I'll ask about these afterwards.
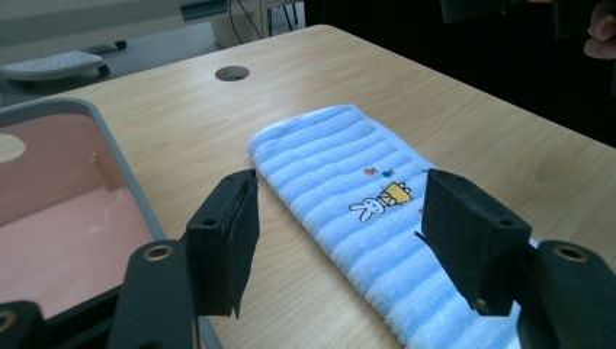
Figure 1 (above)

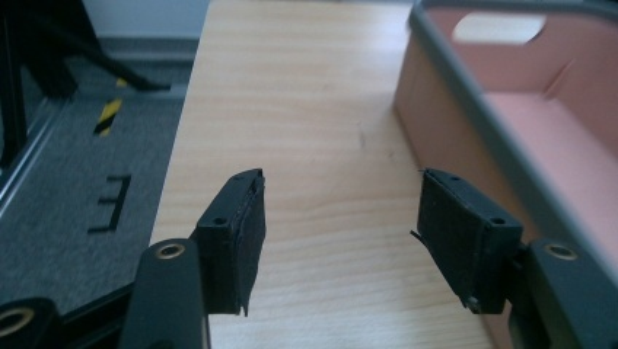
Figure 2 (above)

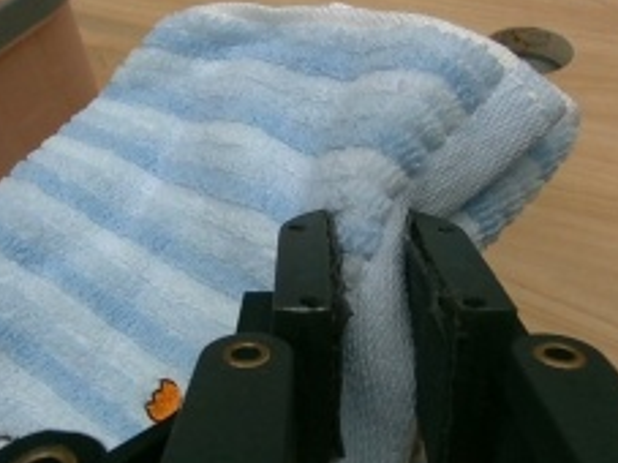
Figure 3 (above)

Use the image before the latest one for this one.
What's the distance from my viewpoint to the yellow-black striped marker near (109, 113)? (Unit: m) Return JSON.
{"result_m": 1.104}

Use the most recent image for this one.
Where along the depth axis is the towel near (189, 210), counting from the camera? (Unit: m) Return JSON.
{"result_m": 0.140}

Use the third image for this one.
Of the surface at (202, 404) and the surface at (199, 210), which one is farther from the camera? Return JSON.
{"result": "surface at (199, 210)"}

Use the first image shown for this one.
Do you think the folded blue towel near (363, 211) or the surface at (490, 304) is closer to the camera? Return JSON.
{"result": "surface at (490, 304)"}

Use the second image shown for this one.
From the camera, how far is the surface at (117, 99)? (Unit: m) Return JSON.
{"result_m": 1.156}

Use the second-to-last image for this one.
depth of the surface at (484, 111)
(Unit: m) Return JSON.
{"result_m": 0.154}

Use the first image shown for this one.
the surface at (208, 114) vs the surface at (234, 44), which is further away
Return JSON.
{"result": "surface at (234, 44)"}

